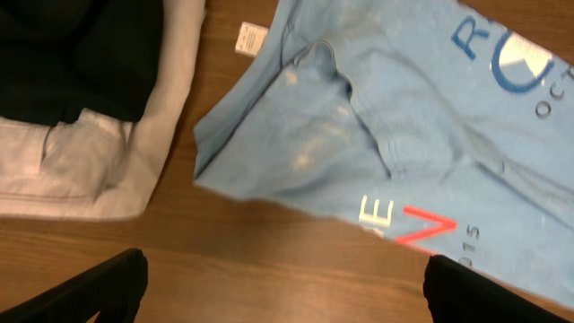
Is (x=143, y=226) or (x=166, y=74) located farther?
(x=143, y=226)

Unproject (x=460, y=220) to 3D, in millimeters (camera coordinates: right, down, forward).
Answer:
(171, 58, 288)

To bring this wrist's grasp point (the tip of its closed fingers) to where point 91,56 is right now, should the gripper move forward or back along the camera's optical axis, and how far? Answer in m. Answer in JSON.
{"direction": "forward", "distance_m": 0.068}

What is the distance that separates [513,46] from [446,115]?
0.087 metres

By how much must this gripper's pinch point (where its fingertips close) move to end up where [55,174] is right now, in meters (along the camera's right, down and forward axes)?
(-0.139, -0.026, 0.077)

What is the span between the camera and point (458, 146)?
0.280 meters

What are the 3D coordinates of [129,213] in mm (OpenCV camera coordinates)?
(-142, 46, 259)

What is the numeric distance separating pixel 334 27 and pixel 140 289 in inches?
10.13

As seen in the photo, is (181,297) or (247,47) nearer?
(247,47)

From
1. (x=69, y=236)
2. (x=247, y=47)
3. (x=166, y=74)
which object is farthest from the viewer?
(x=69, y=236)

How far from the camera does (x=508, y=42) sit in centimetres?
26.9

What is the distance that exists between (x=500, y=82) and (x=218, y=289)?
13.46 inches

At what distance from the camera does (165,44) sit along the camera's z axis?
212 mm

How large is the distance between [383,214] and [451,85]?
139 mm

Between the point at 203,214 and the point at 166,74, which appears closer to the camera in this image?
the point at 166,74

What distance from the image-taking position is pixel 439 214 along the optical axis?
0.287 metres

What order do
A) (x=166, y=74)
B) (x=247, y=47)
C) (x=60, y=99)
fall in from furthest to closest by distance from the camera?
1. (x=247, y=47)
2. (x=166, y=74)
3. (x=60, y=99)

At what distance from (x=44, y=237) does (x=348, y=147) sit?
0.317 m

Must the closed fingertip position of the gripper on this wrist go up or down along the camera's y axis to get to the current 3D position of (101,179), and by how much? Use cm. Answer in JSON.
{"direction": "up", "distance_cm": 2.2}

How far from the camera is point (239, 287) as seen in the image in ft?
0.972

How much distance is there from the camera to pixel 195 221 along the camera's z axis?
0.947ft

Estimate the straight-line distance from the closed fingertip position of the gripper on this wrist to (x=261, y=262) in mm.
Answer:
211

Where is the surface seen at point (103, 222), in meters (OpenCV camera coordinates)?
(-0.185, 0.061, 0.289)

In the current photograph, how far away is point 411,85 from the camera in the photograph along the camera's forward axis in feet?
0.898

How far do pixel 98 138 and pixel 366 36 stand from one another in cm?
23.5

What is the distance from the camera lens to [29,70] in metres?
0.151

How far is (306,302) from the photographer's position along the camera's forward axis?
0.298m
